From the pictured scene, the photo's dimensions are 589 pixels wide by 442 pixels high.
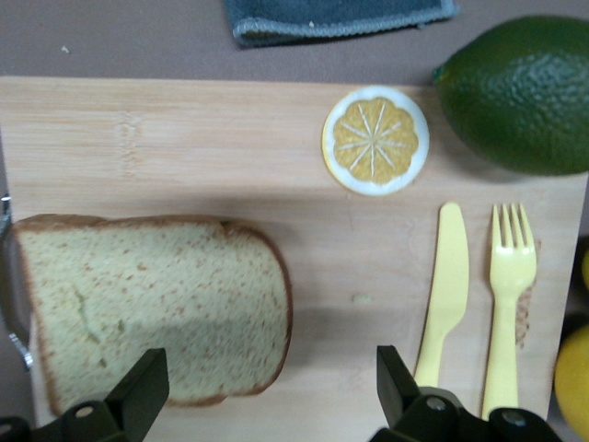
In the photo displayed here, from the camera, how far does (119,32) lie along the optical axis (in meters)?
0.192

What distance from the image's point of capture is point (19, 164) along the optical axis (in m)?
0.196

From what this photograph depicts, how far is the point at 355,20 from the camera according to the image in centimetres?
19.1

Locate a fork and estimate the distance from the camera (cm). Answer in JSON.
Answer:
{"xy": [509, 295], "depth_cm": 20.7}

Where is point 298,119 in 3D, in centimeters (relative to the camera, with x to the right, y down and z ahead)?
(0.1, -5.6, 19.4)

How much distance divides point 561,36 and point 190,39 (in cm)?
17.2

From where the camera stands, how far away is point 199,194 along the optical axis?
0.201 m

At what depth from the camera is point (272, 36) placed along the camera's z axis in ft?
0.625

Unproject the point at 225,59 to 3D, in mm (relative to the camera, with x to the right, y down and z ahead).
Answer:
(-40, -90, 196)

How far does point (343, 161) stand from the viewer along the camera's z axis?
19.5 centimetres

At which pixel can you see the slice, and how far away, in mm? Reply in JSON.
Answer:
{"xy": [155, 308], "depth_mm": 195}

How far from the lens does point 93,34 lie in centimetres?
19.2

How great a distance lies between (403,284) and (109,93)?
197 millimetres

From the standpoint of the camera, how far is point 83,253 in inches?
7.41

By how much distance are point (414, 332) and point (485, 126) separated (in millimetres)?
127

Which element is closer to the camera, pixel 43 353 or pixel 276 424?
pixel 43 353

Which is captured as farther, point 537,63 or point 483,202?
point 483,202

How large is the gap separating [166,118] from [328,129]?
0.289 feet

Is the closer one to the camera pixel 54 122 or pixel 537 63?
pixel 537 63
